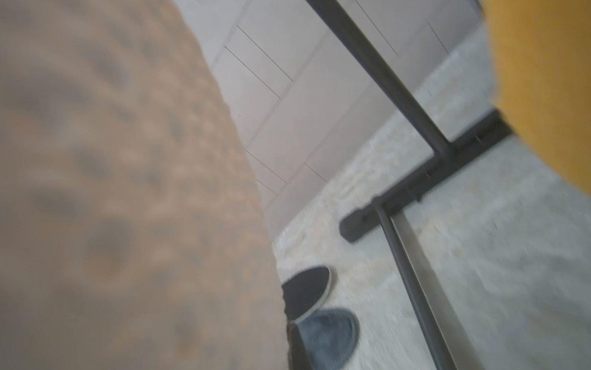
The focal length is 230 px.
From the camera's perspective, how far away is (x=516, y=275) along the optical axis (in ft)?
0.65

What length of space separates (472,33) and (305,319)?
482 millimetres

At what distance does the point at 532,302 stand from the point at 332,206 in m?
0.29

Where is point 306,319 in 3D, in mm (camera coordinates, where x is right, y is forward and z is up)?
(15, 331, -182)

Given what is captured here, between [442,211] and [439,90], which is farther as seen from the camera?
[439,90]

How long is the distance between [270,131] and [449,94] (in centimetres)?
31.6

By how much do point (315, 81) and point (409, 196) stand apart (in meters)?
0.28

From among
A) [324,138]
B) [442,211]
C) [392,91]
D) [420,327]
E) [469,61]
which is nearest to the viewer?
[420,327]

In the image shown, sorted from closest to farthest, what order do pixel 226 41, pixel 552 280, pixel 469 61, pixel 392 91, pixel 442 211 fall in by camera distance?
1. pixel 552 280
2. pixel 392 91
3. pixel 442 211
4. pixel 469 61
5. pixel 226 41

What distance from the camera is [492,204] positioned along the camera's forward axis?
24.2 centimetres

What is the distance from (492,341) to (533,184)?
0.436 ft

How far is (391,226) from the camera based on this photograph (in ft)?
0.98

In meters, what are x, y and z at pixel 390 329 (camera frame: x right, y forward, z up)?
(0.098, 0.246, -0.141)

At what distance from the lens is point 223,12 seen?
418mm

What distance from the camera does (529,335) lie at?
0.571 feet

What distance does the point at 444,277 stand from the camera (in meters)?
0.24

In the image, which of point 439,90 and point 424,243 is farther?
point 439,90

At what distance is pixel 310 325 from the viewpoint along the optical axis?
0.32 m

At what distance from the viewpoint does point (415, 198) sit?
0.30 m

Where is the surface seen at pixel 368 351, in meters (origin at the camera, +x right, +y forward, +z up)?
(0.077, 0.249, -0.166)

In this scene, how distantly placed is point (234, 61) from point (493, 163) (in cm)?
42.3

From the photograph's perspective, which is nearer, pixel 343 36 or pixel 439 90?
pixel 343 36

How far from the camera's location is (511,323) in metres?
0.18
